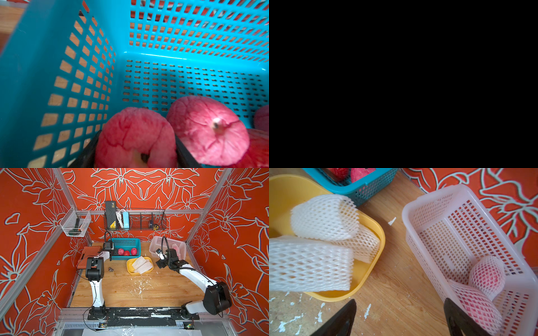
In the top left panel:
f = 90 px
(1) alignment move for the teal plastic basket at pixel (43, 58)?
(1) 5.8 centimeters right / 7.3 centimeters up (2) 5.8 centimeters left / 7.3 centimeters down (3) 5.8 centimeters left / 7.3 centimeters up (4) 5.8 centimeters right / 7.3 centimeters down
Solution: 3
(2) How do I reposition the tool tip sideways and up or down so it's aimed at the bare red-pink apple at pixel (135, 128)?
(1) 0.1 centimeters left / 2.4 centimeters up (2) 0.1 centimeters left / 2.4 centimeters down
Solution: 1
